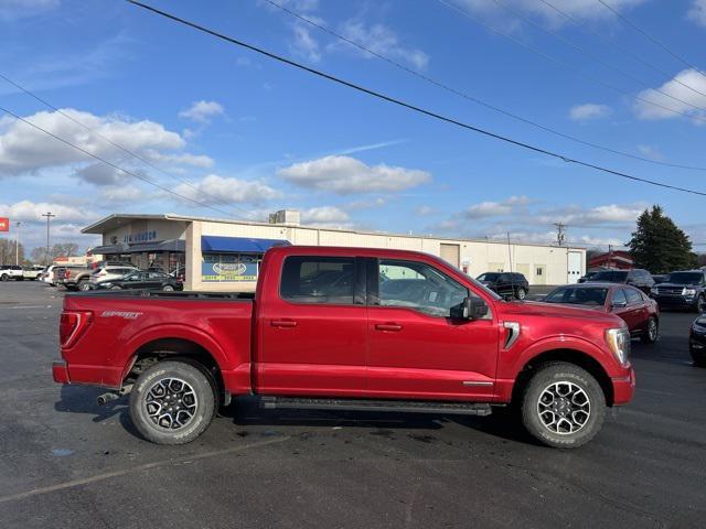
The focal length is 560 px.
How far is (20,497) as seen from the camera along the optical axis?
412 centimetres

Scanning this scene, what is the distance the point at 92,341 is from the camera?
541 centimetres

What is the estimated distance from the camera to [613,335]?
17.7ft

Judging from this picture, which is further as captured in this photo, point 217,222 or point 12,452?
point 217,222

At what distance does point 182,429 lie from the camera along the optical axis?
5375mm

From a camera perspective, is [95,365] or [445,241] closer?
[95,365]

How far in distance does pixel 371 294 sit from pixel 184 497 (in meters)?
2.38

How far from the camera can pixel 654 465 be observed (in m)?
4.95

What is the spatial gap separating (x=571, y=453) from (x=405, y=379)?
5.63 ft

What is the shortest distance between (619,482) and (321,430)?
111 inches

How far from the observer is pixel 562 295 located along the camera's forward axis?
1275 cm

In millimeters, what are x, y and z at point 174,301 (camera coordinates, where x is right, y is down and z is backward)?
(-1733, 360, -5445)

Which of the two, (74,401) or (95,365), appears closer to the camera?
(95,365)

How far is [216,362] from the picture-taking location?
5395 mm

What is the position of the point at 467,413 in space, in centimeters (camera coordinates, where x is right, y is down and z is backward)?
(108, 141, -529)

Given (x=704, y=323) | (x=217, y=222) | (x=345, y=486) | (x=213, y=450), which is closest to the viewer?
(x=345, y=486)

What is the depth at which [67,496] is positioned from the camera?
4.16m

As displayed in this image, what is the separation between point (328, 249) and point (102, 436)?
294cm

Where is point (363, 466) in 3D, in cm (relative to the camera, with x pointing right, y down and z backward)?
(9, 174, -482)

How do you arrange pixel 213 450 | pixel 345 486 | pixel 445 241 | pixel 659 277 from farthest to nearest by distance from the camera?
pixel 445 241
pixel 659 277
pixel 213 450
pixel 345 486

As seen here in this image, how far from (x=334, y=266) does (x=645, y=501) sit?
325cm

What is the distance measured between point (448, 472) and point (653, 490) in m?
1.59

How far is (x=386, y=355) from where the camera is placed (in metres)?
5.26
